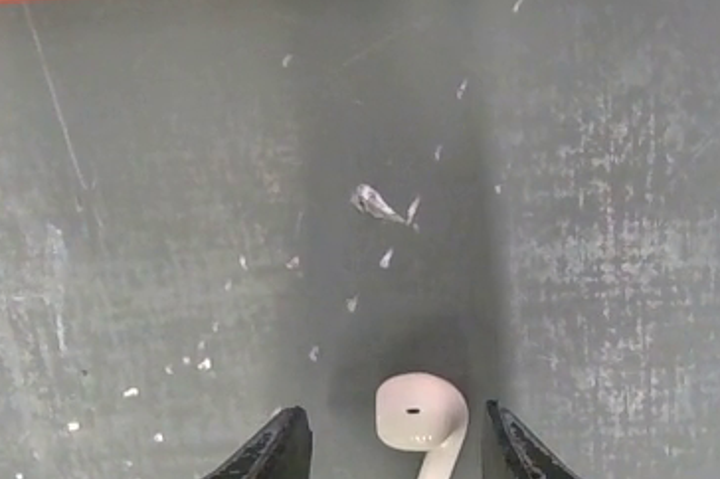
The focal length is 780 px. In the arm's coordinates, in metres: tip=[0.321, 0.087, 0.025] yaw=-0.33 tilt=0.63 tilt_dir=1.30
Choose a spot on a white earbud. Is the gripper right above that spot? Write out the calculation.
White earbud: at (422, 410)
Where the gripper would land: (396, 419)
Offset right in the image ≈ 0.005 m
Offset up in the image ≈ 0.001 m
Image right, in the arm's axes = (cos(yaw), sin(yaw)) = (cos(-0.33), sin(-0.33)) = (0.946, -0.324)
Image up, in the arm's axes = (-sin(yaw), cos(yaw)) = (0.324, 0.946)
Move = offset right × image right + offset up × image up = 0.005 × (0.946, -0.324) + 0.001 × (0.324, 0.946) = (0.005, -0.001) m
New position = tip + move = (0.321, 0.087) + (0.005, -0.001) = (0.326, 0.086) m
Distance to move = √(0.005² + (-0.001)²) = 0.005 m
Lined up (within 0.02 m)? 0.005 < 0.02, so yes
